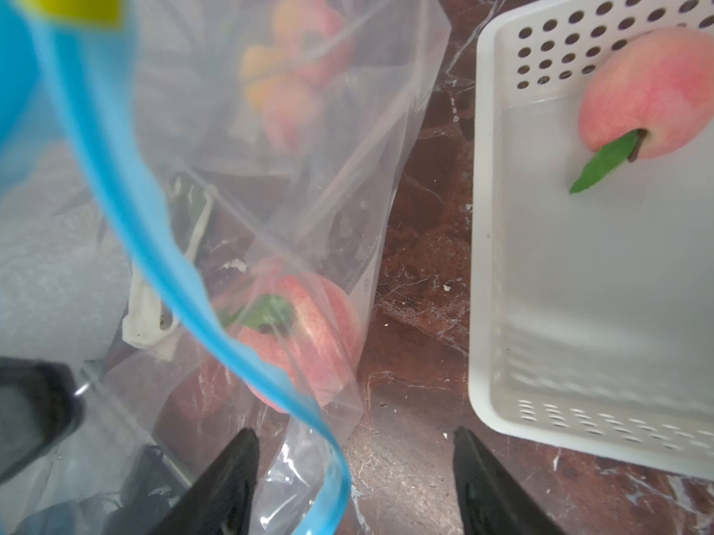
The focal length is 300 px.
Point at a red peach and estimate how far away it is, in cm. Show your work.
Pixel: (662, 88)
Edge pixels: (615, 54), (694, 136)
Apparent size = √((694 − 615)² + (136 − 54)²) = 114 px
Actual size ≈ 6.8 cm
Distance from the camera = focal length × actual size / apparent size = 300 × 6.8 / 114 = 17.9 cm
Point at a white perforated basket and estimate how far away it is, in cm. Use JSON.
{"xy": [632, 302], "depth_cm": 21.0}
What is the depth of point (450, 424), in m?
0.247
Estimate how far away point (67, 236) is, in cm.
46.0
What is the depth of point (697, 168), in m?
0.209
